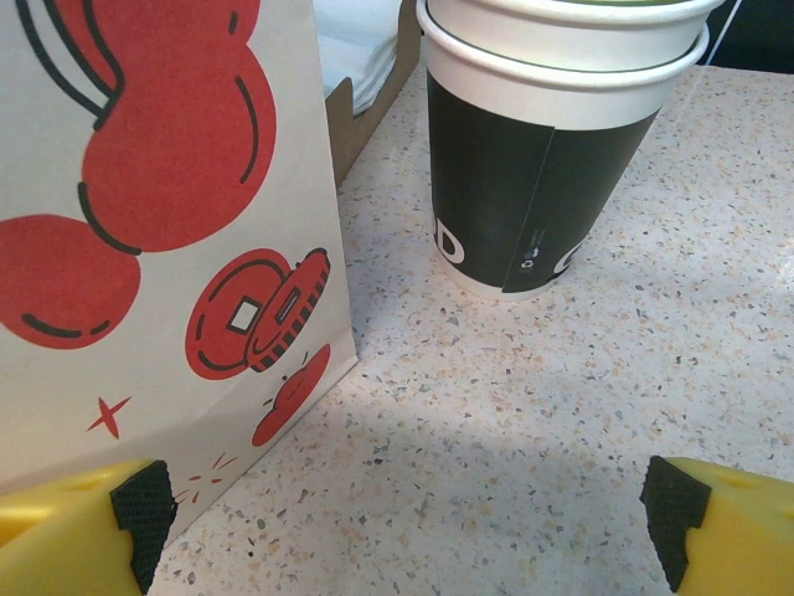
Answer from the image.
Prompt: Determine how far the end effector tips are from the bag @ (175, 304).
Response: About 5.8 centimetres.

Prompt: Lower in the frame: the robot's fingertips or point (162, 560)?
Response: Point (162, 560) is lower in the frame.

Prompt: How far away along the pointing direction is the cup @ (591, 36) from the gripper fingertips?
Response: About 7.2 centimetres along the axis.

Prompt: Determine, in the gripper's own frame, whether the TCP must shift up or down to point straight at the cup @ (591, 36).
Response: It's up in the gripper's frame.

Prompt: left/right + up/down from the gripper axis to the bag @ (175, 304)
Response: The gripper should go 4.7 centimetres to the left and 2.8 centimetres up.

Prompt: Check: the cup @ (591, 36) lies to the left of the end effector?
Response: no

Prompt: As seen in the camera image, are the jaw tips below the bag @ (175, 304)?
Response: Yes.

